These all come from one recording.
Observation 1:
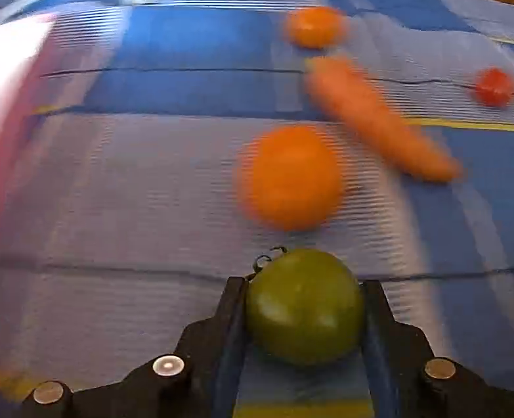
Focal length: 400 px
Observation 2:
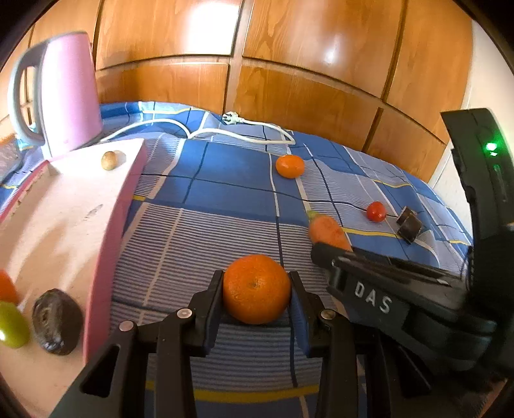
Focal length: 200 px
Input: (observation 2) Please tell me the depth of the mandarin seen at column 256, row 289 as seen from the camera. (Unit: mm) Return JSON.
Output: {"result_mm": 98}
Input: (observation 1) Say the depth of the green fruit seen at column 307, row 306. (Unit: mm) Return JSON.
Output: {"result_mm": 100}
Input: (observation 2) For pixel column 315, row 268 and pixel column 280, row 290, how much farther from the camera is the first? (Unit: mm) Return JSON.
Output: {"result_mm": 61}
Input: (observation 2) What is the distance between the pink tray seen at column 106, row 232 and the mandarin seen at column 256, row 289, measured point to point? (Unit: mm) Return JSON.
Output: {"result_mm": 101}
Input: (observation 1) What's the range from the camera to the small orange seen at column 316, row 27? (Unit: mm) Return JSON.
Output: {"result_mm": 267}
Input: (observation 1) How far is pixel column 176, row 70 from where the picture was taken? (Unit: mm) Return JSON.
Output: {"result_mm": 248}
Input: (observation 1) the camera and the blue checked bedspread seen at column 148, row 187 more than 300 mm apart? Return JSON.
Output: {"result": false}
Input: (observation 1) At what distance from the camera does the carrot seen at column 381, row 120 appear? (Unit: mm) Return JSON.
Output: {"result_mm": 185}
